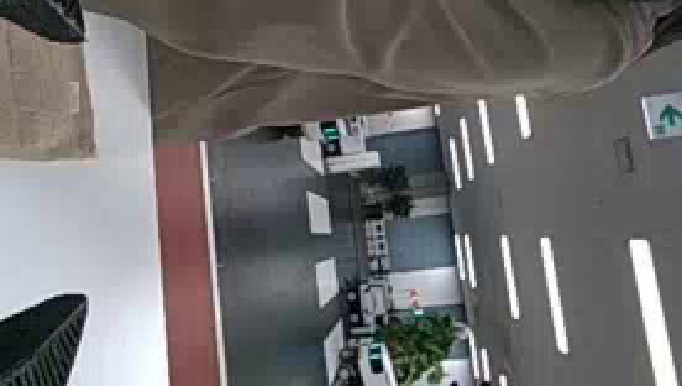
<question>Measure how much further back the surface at (339, 337) is relative to the surface at (105, 100). (in feet)</question>
<answer>25 ft</answer>
<question>Tell me which of the surface at (277, 171) and the surface at (670, 107) sits nearer to the lens.</question>
<answer>the surface at (670, 107)</answer>
<question>Is it more than 4 ft from the camera to the surface at (651, 132)? (Y/N)</question>
<answer>Y</answer>
